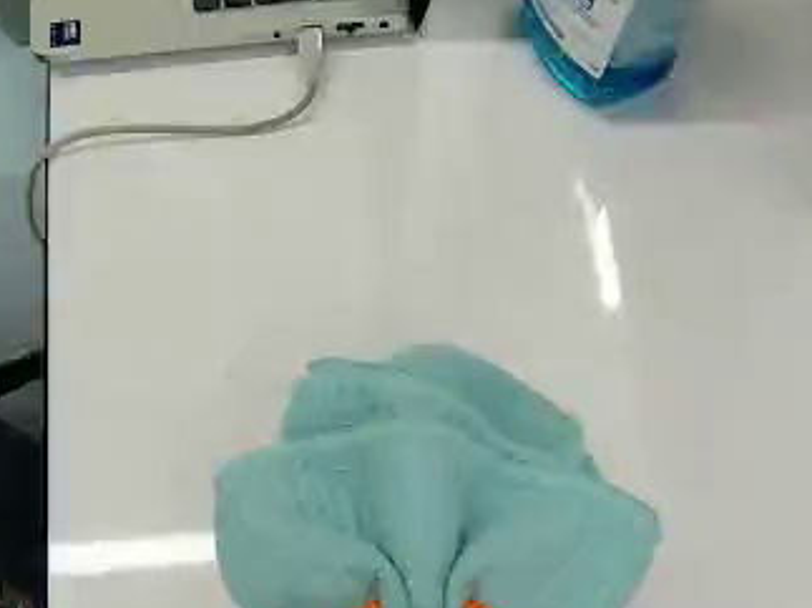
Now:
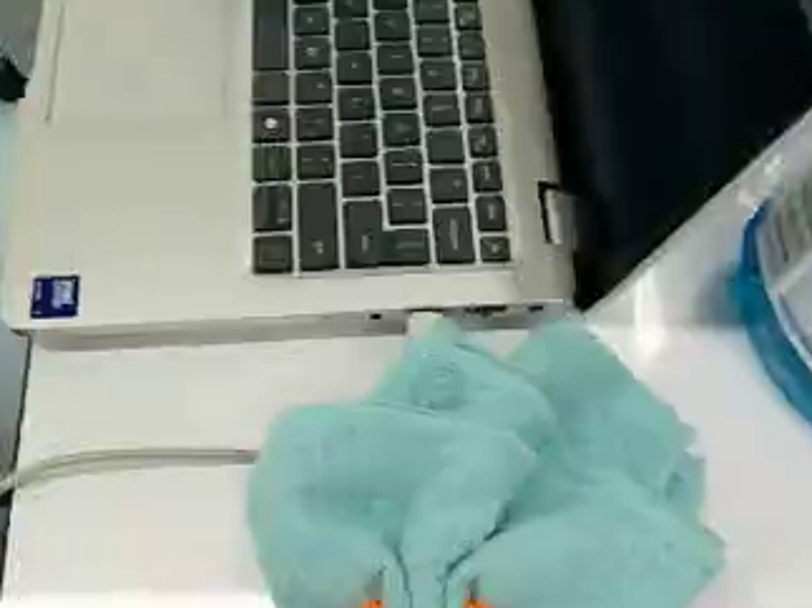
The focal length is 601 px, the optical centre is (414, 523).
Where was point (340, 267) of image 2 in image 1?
[252, 4]
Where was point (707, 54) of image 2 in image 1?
out of view
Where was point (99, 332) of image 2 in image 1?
[95, 59]
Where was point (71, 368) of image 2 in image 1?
[78, 85]
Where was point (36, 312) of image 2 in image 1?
[53, 43]
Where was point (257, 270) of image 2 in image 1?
[197, 8]
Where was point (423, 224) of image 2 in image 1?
out of view
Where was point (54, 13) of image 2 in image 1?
out of view
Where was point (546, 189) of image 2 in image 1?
out of view
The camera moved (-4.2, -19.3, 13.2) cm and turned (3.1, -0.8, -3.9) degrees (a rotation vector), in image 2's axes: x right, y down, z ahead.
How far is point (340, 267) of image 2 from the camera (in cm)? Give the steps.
Match in image 1: (252, 4)
Lens distortion: too large to triangulate
Estimated depth ≈ 23.5 cm
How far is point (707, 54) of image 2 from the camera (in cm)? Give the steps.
Match in image 1: out of view, so can't triangulate
Estimated depth ≈ 18.4 cm
